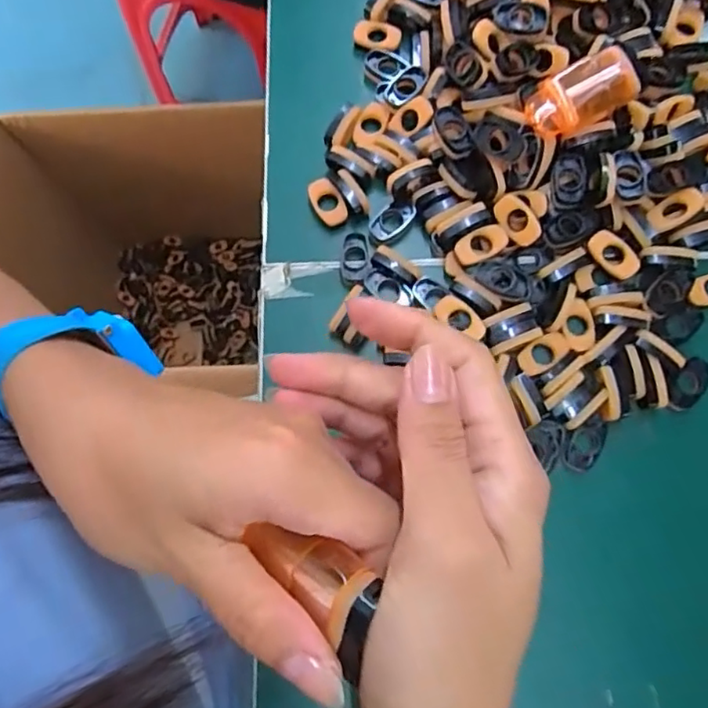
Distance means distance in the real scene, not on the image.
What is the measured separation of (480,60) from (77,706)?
37.9cm

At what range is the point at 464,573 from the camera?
14.3 centimetres

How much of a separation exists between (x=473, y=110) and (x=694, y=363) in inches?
8.12

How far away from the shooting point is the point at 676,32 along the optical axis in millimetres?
405

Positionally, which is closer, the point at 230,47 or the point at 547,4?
the point at 547,4

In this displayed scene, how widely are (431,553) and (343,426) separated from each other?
6.7 centimetres

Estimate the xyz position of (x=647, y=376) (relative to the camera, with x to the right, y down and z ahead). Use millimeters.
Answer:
(171, 13, 349)

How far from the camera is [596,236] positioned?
14.32 inches

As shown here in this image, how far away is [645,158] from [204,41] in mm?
1226

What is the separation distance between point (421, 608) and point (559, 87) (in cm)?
32.1

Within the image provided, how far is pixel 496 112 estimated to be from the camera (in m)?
0.371

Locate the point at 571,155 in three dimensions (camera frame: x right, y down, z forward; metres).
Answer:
(0.135, -0.123, 0.370)

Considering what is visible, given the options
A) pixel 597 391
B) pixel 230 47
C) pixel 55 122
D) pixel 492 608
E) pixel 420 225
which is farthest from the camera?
pixel 230 47

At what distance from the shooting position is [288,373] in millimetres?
198

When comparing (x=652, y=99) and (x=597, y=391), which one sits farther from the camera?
(x=652, y=99)

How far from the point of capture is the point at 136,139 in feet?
2.565

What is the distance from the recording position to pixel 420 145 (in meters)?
0.387

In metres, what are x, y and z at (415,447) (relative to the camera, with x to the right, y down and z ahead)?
(0.017, 0.026, 0.166)

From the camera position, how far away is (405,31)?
41.2 centimetres

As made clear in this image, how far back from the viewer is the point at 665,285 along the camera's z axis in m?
0.361

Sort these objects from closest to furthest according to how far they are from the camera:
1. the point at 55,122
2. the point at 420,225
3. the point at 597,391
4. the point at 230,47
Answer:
the point at 597,391 < the point at 420,225 < the point at 55,122 < the point at 230,47

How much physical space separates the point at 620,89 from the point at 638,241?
91 millimetres

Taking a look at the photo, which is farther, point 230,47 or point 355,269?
point 230,47
